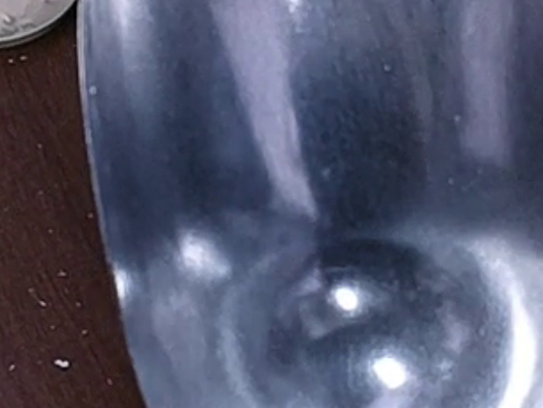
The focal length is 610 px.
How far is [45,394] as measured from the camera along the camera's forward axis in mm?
210

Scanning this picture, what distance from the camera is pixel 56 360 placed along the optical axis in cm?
21.6

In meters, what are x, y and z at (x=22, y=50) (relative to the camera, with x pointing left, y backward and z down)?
(0.114, -0.253, -0.069)

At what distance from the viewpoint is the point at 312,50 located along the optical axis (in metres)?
0.08

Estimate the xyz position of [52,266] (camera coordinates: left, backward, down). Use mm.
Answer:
(87, -228, 23)

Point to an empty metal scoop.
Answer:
(356, 182)

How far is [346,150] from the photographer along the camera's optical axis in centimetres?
7.9

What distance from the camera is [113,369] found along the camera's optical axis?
8.79 inches

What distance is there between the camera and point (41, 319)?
0.22 meters

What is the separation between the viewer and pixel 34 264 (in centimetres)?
22.6

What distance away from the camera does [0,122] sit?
9.42 inches
